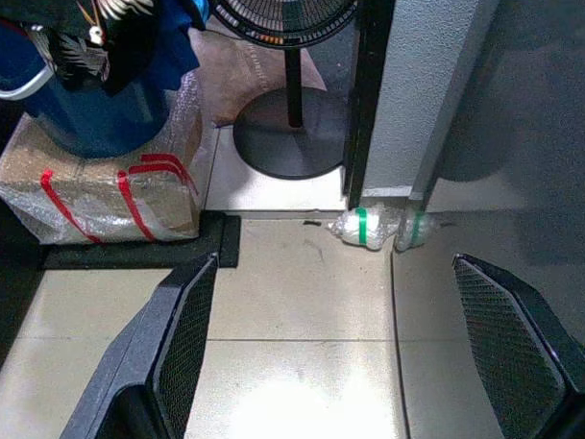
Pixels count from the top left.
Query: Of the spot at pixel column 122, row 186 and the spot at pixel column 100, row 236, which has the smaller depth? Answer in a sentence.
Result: The spot at pixel column 122, row 186 is closer to the camera.
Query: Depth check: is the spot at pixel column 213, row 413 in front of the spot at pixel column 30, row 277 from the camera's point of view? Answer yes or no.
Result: Yes.
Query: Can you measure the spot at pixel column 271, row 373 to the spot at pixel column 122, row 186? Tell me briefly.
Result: Looks like 17.8 in.
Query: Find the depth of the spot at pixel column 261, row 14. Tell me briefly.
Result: 27.8 in from the camera.
